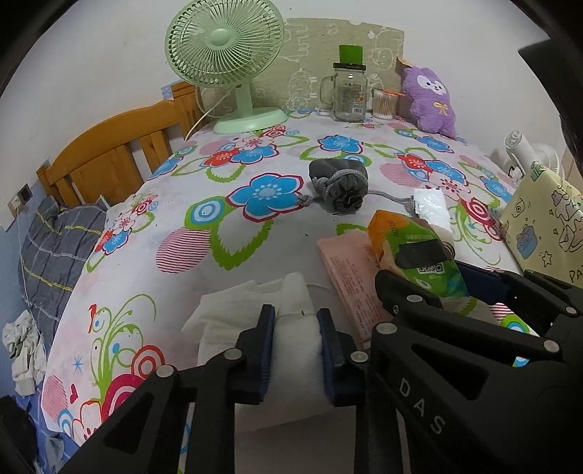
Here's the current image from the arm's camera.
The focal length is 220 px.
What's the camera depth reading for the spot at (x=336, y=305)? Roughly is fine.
14 centimetres

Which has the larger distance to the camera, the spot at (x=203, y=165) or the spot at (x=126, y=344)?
the spot at (x=203, y=165)

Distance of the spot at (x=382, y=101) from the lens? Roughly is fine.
43 centimetres

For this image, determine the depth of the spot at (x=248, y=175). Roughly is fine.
27 centimetres

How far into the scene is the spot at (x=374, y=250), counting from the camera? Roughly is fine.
14 centimetres

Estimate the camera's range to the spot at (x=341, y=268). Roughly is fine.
15 centimetres

